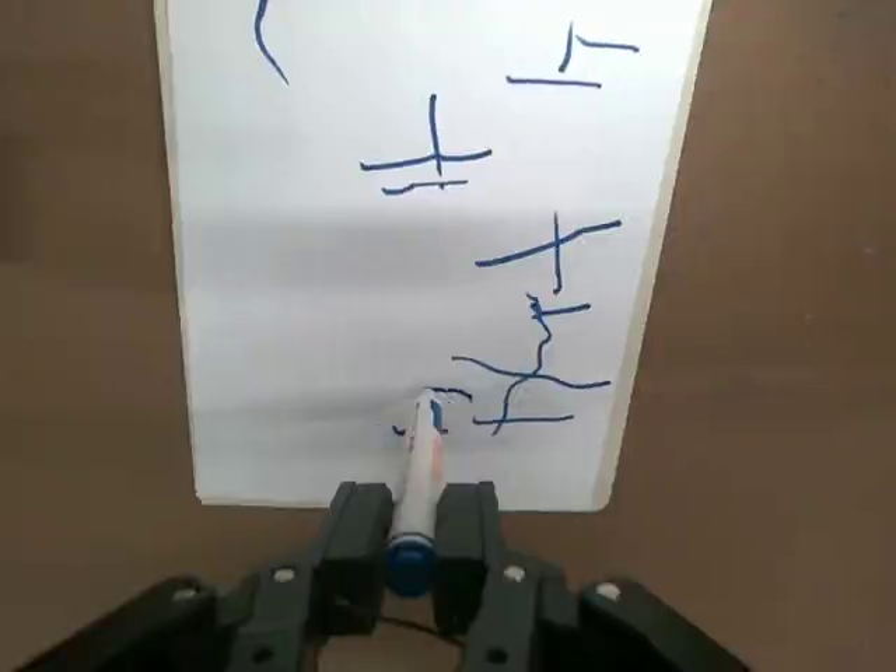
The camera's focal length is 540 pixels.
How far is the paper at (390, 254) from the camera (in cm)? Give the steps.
Physical size ≈ 22.0 cm
Endpoints: (177, 254), (657, 254)
Size in pixels = 657 - 177 = 480 px
Depth = focal length · physical size / size in pixels = 540 · 22.0 / 480 = 24.8 cm
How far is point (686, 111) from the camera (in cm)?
23.6
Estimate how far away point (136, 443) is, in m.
0.268
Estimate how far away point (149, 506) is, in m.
0.280
